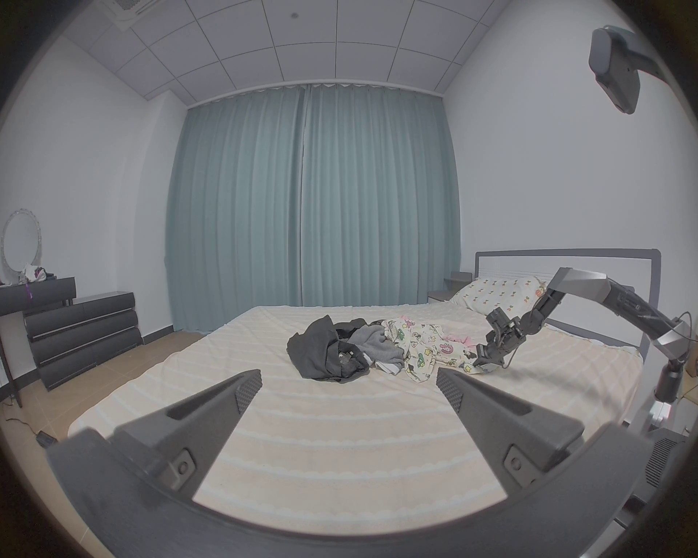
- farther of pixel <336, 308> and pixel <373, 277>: Pixel <373, 277>
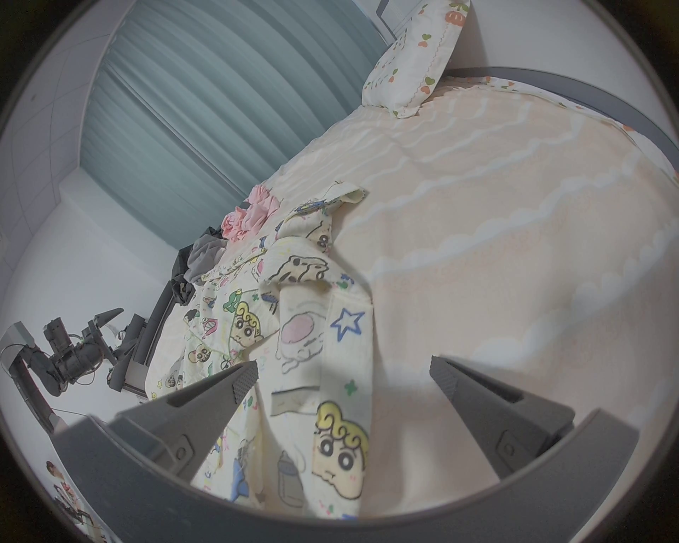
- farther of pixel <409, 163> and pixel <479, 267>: Pixel <409, 163>
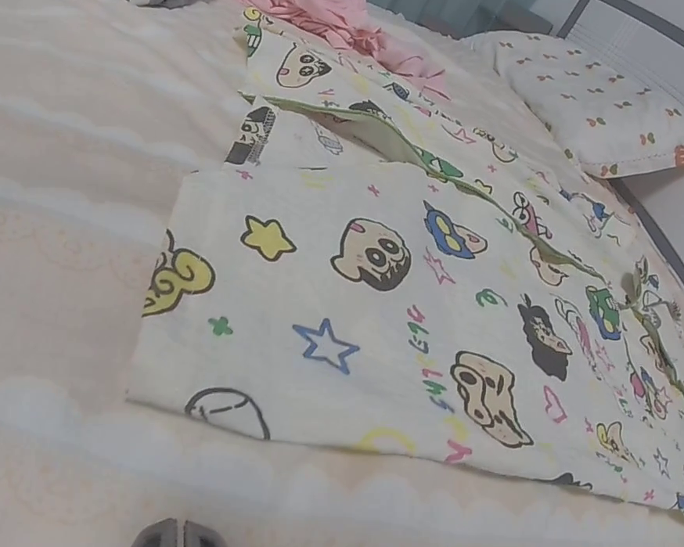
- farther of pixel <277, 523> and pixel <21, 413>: Pixel <277, 523>
